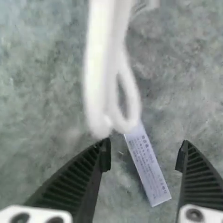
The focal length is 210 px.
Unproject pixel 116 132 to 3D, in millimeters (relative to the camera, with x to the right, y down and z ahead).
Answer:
(3, 16, 162)

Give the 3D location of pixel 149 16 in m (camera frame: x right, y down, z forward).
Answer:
(0.031, -0.079, 0.172)

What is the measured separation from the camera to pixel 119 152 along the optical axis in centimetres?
16.1

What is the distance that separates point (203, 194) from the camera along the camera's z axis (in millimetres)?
84

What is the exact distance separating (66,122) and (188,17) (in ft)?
0.434

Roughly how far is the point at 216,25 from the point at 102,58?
0.333 feet

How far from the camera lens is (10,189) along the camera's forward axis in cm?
15.8

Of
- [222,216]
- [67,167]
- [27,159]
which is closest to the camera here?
[222,216]

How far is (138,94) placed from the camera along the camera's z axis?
165 millimetres

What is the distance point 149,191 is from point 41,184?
7.9cm

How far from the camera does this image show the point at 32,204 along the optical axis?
0.081m

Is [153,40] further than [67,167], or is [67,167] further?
[153,40]

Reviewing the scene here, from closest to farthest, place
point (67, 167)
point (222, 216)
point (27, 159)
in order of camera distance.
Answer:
1. point (222, 216)
2. point (67, 167)
3. point (27, 159)

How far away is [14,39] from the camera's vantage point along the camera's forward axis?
171mm

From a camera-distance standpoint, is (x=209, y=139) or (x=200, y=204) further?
(x=209, y=139)

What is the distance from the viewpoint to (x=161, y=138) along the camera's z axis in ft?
0.533

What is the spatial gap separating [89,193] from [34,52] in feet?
0.403

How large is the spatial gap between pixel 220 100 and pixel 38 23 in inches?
6.27

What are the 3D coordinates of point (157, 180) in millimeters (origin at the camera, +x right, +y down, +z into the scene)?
(33, 49, 148)

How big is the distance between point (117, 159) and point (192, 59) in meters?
0.101

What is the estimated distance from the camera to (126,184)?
0.158 metres

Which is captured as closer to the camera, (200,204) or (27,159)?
(200,204)

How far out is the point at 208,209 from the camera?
2.87 inches
